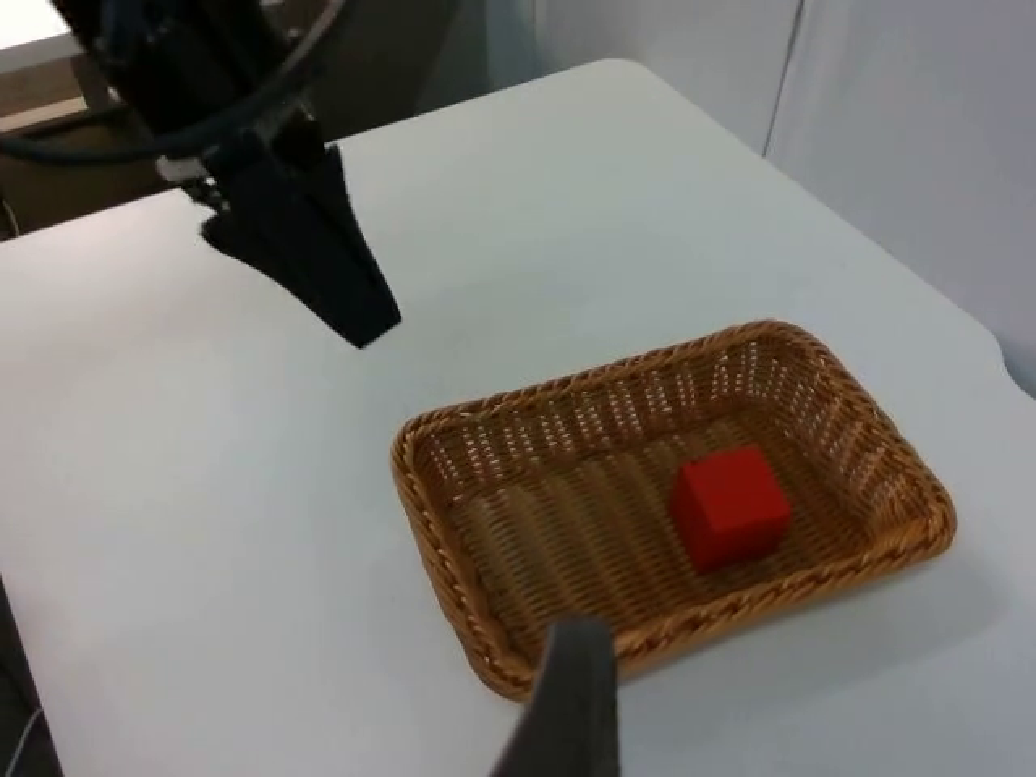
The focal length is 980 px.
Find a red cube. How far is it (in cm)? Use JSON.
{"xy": [729, 505], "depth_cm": 56.4}
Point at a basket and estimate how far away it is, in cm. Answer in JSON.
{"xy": [534, 489], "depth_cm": 63.4}
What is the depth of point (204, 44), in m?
0.310
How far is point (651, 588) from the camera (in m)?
0.589
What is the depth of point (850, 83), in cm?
79.0
